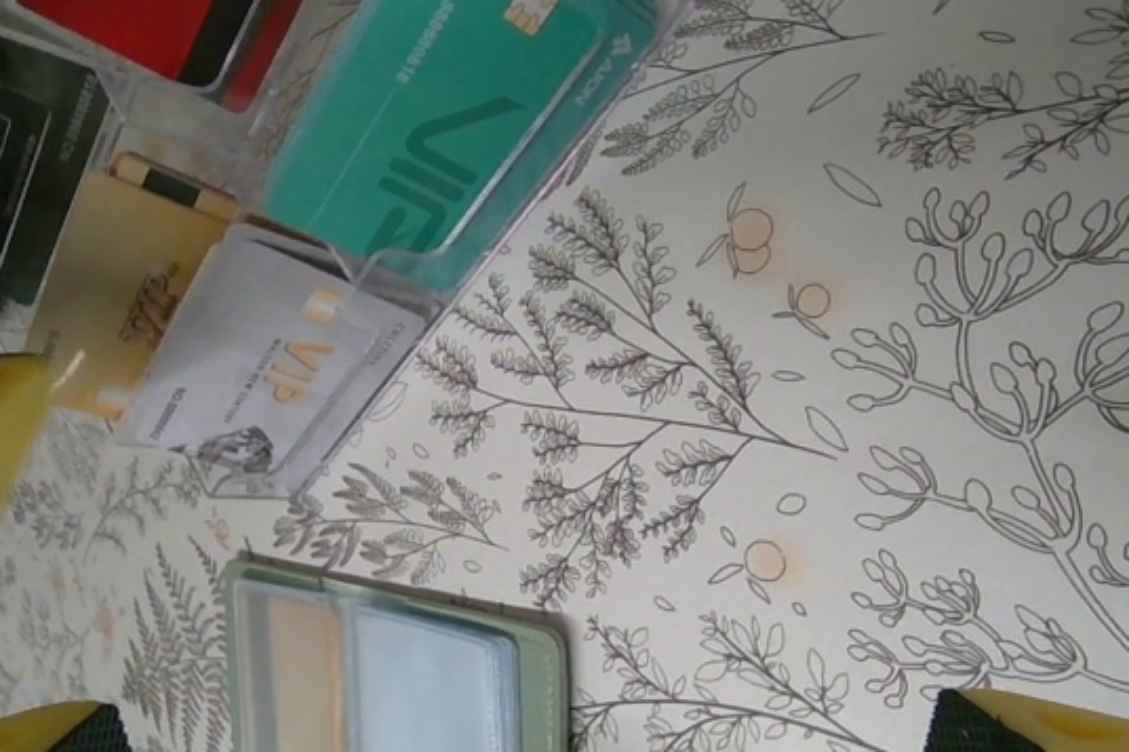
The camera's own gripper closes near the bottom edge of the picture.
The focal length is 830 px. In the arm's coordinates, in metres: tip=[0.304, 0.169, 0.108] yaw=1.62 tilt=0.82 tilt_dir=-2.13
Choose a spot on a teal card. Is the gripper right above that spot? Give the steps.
Teal card: at (485, 51)
Spot straight below the gripper: (838, 590)
Gap right in the picture ~ -0.060 m
Gap up in the picture ~ 0.115 m
Picture right, in the arm's axes = (cos(yaw), sin(yaw)) = (cos(1.62), sin(1.62)) = (-0.049, 0.999)
Picture up, in the arm's axes = (-sin(yaw), cos(yaw)) = (-0.999, -0.049)
Move = gap right * picture right + gap up * picture up = -0.060 * (-0.049, 0.999) + 0.115 * (-0.999, -0.049) = (-0.112, -0.066) m
New position = tip + move = (0.304, 0.169) + (-0.112, -0.066) = (0.192, 0.103) m
Length of the move = sqrt((-0.112)**2 + (-0.066)**2) = 0.130 m
Lined up (within 0.02 m)? 0.130 >= 0.02, so no
